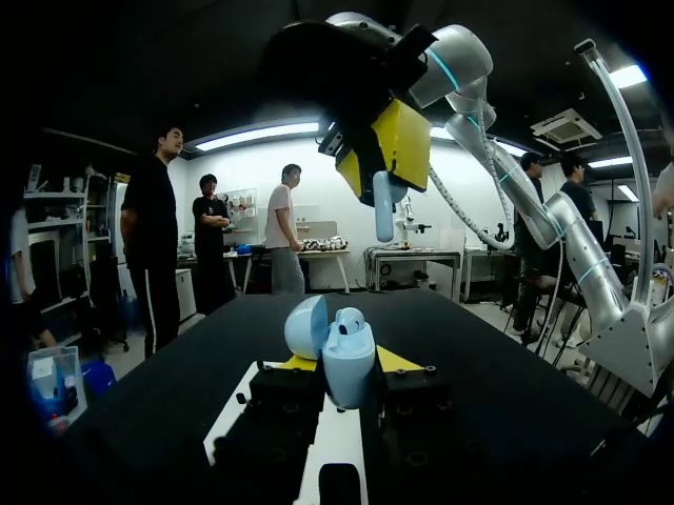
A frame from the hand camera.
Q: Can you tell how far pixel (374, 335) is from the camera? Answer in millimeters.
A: 427 millimeters
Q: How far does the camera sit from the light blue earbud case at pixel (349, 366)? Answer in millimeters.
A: 82 millimeters
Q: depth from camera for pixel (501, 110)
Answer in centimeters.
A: 239.4 centimeters
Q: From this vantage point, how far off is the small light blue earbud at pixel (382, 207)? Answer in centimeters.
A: 8.8 centimeters
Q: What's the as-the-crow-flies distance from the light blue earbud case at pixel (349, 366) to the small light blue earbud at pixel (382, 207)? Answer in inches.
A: 2.6 inches
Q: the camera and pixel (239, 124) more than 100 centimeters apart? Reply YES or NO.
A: YES
